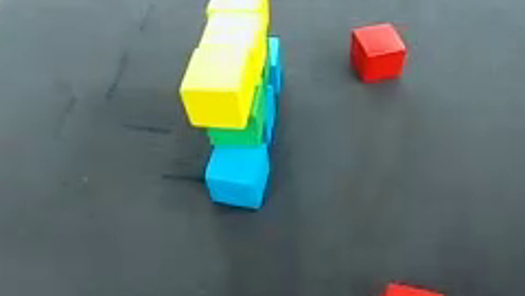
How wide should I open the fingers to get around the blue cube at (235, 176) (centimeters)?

Around 3.5 cm.

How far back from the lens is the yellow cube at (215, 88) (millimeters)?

Around 219 mm.

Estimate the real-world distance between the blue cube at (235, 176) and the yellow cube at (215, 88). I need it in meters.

Around 0.061 m.

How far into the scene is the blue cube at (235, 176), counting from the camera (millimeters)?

Around 263 mm.

